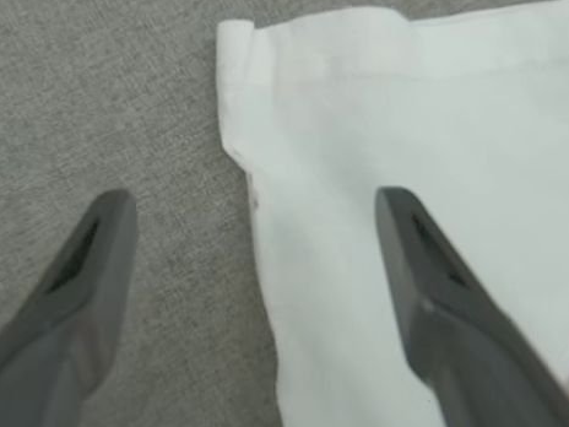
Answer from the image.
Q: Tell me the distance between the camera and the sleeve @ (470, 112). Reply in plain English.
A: The sleeve @ (470, 112) lies at roughly 15.3 centimetres from the camera.
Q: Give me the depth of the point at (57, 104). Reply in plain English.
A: The distance from the camera to the point at (57, 104) is 14.8 centimetres.
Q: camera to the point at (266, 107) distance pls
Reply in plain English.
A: The point at (266, 107) lies at roughly 14.8 centimetres from the camera.
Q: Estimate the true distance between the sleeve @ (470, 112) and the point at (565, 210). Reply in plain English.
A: The 3D distance between the sleeve @ (470, 112) and the point at (565, 210) comes to 3.4 centimetres.
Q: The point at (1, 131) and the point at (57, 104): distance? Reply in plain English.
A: Taking depth into account, the point at (1, 131) and the point at (57, 104) are 1.5 centimetres apart.
